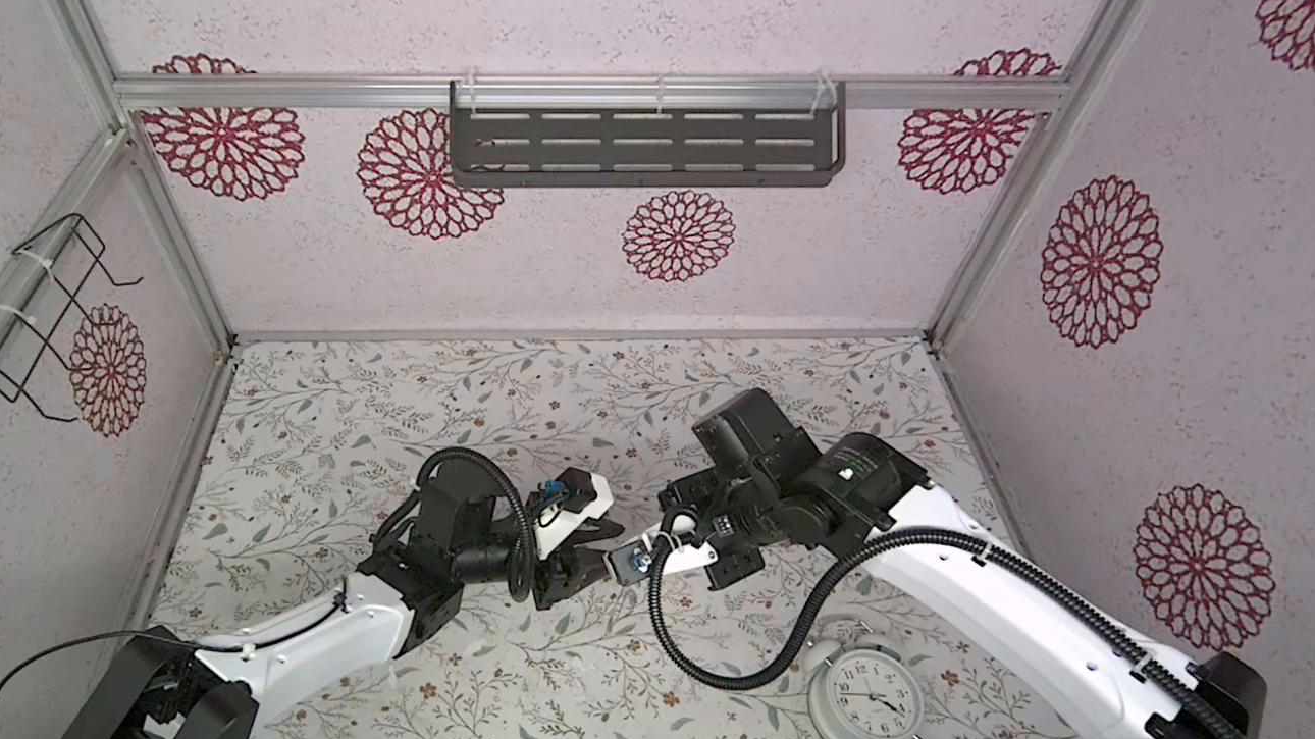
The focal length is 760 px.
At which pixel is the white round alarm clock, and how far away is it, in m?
(865, 704), 0.826 m
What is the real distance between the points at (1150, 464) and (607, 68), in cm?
78.4
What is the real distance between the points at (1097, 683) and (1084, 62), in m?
0.826
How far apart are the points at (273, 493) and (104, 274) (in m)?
0.347
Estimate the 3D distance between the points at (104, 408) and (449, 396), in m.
0.457
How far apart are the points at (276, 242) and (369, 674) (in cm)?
64.9
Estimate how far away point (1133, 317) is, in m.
0.883
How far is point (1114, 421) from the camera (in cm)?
91.5
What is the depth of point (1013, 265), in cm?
110.4
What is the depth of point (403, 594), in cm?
62.2
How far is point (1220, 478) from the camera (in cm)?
77.5
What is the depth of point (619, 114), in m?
0.956
